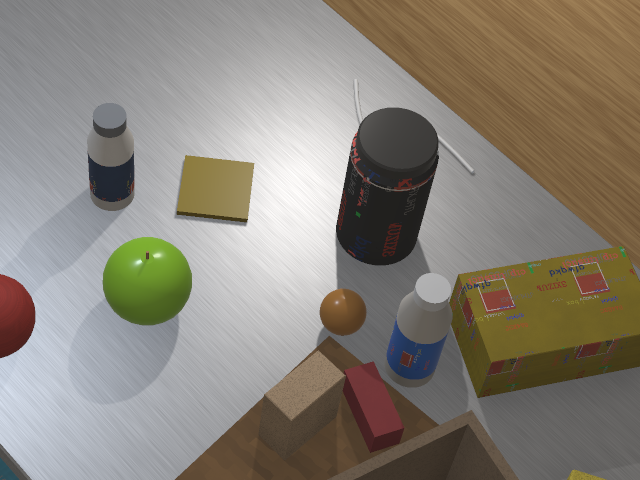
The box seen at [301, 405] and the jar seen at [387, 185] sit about 21 centimeters from each other.
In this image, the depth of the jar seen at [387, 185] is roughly 124 centimeters.
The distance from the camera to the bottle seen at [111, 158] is 129 centimeters.
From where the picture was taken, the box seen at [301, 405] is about 117 centimeters away.
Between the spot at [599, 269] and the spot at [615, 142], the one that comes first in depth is the spot at [599, 269].
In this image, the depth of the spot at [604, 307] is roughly 127 centimeters.
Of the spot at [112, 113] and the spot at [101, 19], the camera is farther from the spot at [101, 19].
